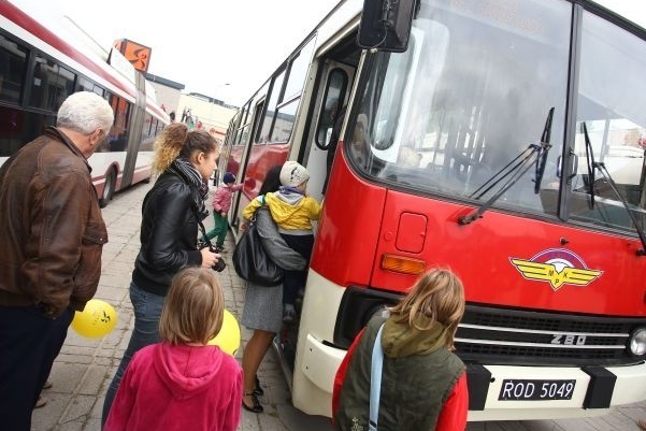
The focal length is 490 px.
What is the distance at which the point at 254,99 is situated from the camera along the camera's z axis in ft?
33.9

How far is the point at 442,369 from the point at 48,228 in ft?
5.25

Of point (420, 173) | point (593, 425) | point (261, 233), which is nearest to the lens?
point (420, 173)

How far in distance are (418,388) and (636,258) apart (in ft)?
7.13

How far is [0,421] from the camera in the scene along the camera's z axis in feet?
7.03

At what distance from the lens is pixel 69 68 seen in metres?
7.33

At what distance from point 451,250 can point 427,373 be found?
1.04 meters

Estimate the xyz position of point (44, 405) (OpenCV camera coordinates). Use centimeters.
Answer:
(-174, 119, 316)

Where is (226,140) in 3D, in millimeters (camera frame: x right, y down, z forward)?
(-4474, -3504, 22692)

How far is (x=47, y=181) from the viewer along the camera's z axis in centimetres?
196

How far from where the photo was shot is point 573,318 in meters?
3.05

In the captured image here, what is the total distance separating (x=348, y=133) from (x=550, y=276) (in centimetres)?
148

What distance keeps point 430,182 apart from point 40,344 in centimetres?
207

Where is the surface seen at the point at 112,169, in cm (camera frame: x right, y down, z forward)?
(-473, -105, 1110)

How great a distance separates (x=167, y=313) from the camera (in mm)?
1851

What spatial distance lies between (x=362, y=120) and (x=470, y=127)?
2.09 feet

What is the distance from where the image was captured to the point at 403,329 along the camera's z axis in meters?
1.83

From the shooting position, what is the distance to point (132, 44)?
23352mm

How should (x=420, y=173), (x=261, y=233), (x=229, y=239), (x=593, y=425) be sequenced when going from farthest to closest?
(x=229, y=239), (x=593, y=425), (x=261, y=233), (x=420, y=173)

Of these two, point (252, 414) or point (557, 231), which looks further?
point (252, 414)

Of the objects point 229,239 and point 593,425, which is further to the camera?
point 229,239

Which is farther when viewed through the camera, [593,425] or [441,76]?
[593,425]

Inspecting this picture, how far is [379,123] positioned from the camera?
278 centimetres
